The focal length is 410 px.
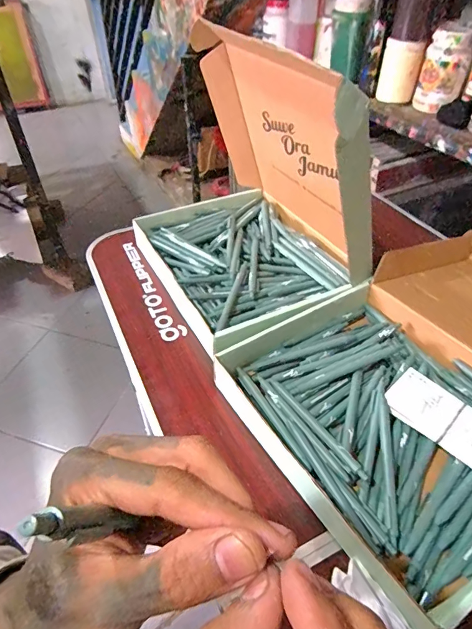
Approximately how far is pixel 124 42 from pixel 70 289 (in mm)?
1388

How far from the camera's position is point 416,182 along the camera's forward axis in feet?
3.426

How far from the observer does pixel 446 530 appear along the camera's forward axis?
0.356 m

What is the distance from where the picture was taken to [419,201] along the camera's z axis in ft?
3.503

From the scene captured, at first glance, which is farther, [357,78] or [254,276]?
[357,78]

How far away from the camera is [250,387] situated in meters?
0.468

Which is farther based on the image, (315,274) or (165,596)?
(315,274)

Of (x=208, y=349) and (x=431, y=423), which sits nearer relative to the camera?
(x=431, y=423)

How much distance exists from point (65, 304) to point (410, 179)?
127.5 centimetres

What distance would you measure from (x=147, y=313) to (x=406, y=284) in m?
0.374

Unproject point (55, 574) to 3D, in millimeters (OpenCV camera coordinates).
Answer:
(-71, 102, 160)

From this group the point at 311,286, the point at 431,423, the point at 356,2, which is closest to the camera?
the point at 431,423

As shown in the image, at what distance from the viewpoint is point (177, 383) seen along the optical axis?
20.11 inches

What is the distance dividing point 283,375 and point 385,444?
130 mm

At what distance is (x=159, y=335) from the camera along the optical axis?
552 mm

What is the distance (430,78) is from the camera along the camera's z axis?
0.898 metres

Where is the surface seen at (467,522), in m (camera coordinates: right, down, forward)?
(0.205, 0.184, 0.361)

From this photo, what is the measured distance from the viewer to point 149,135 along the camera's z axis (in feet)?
6.799

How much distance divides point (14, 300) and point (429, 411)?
1597mm

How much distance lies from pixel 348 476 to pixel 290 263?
12.81 inches

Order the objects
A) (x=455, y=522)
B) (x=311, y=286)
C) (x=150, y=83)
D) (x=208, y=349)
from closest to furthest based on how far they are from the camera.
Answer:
(x=455, y=522), (x=208, y=349), (x=311, y=286), (x=150, y=83)

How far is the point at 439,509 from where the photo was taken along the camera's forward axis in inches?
14.56

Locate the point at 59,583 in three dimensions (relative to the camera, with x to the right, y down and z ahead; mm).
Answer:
(-69, 105, 158)
